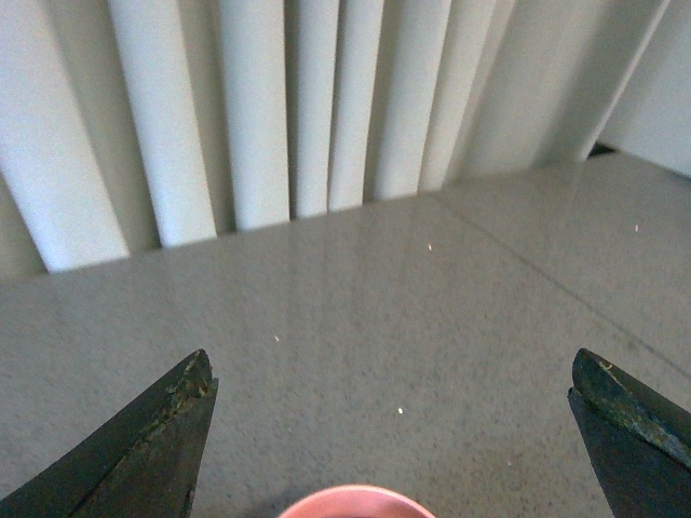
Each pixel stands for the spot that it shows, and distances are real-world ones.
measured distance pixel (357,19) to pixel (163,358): 40.3 centimetres
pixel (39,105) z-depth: 38.7 centimetres
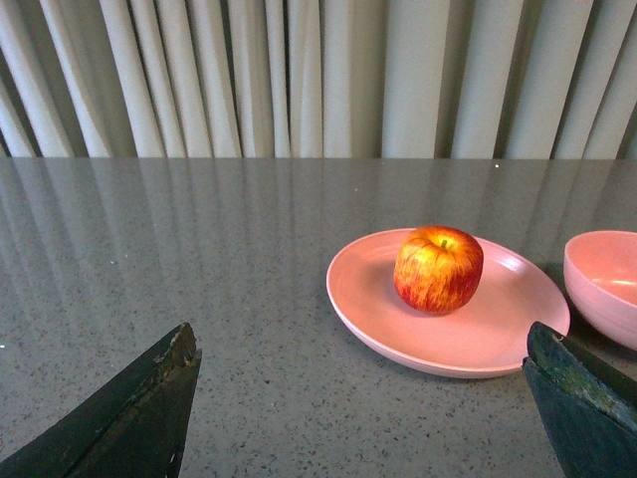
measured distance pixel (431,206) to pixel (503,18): 32.0 centimetres
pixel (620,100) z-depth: 65.5 centimetres
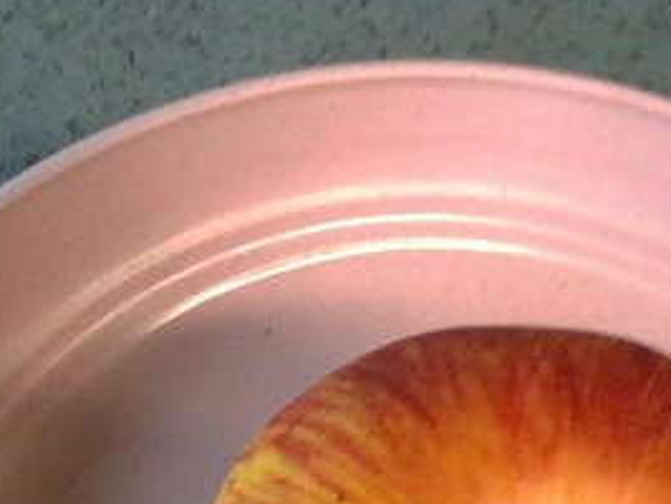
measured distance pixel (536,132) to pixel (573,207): 1.4 centimetres
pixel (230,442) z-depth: 15.4 centimetres
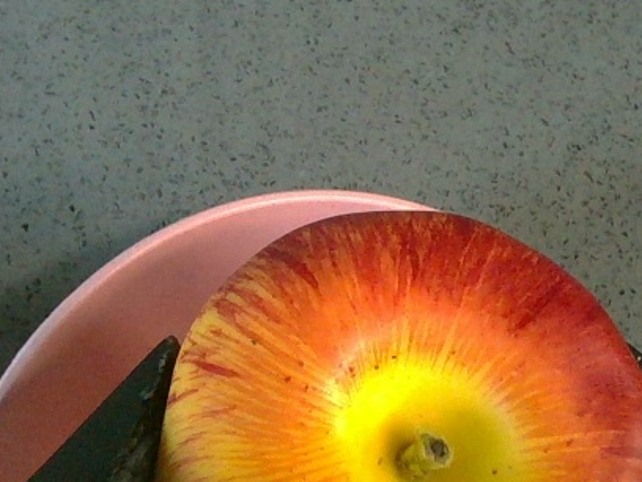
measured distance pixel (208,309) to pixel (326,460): 2.4 centimetres
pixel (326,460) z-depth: 7.1 centimetres
